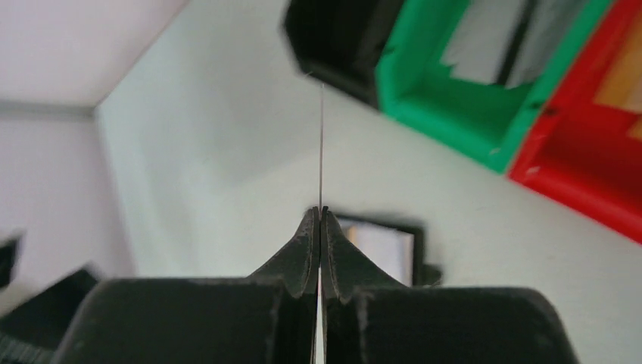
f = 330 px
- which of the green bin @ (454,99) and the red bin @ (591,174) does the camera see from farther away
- The green bin.
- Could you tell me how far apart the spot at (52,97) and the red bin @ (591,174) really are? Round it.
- Approximately 36 inches.
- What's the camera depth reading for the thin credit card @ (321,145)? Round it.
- Approximately 16 inches.
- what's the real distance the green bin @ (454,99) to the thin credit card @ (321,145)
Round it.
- Approximately 6 inches.
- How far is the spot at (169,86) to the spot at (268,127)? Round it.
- Approximately 10 inches.
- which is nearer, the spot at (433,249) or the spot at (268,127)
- The spot at (433,249).
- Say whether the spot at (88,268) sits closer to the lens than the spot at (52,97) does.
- Yes.
